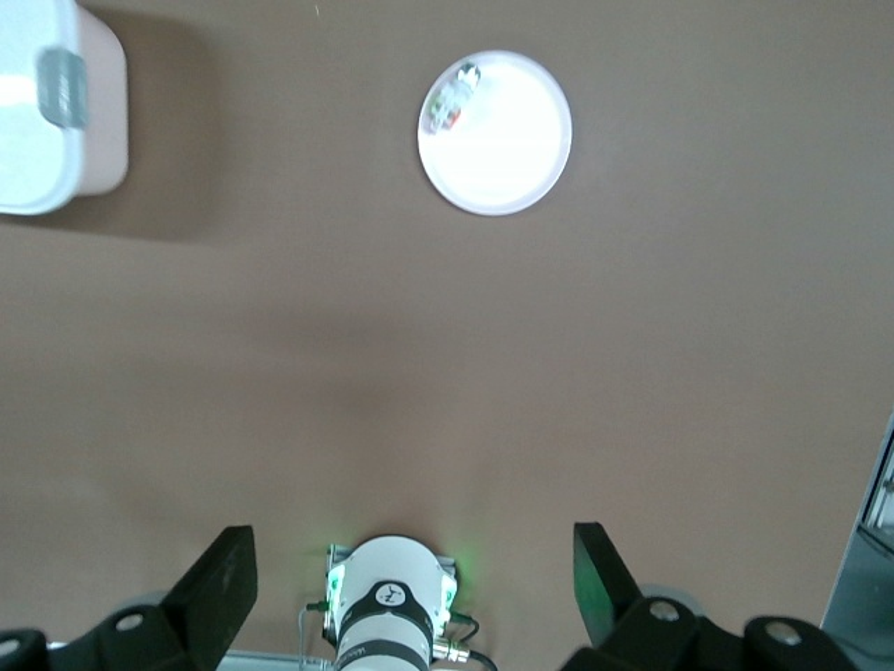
How far apart, point to point, are the box at (56, 113) and the pink plate at (496, 133)? Roughly is fine. Write numbers in words.
four hundred fifty-six millimetres
Of the pink plate at (496, 133) and the box at (56, 113), which is a longer way from the camera?
the pink plate
What would you say the width of the pink plate at (496, 133) is? Roughly is fine. Write numbers in words.
one hundred eighty-six millimetres
